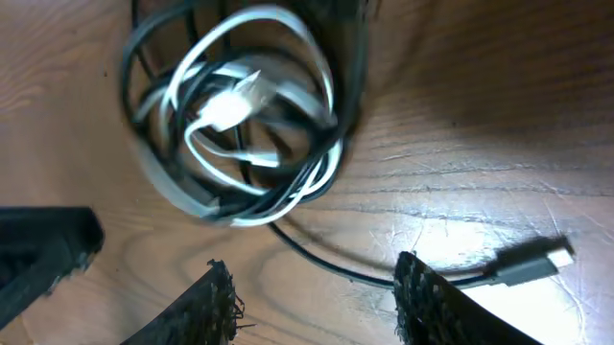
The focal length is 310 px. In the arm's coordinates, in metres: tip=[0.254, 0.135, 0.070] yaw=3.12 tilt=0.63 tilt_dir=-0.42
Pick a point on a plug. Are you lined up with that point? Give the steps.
Plug: at (537, 259)
Where the gripper would land, going straight down: (393, 212)
Gap right in the picture ≈ 0.062 m
Gap up in the picture ≈ -0.010 m
Picture right, in the arm's axes = (cos(yaw), sin(yaw)) = (cos(3.12), sin(3.12)) = (-1.000, 0.022)
Picture up, in the arm's axes = (-sin(yaw), cos(yaw)) = (-0.022, -1.000)
Move = gap right × picture right + gap up × picture up = 0.062 × (-1.000, 0.022) + (-0.010) × (-0.022, -1.000) = (-0.062, 0.011) m
Target = tip + move = (0.254, 0.135) + (-0.062, 0.011) = (0.192, 0.146) m
Length of the move = √((-0.062)² + 0.011²) = 0.063 m
Lined up (within 0.02 m)? 0.063 ≥ 0.02, so no
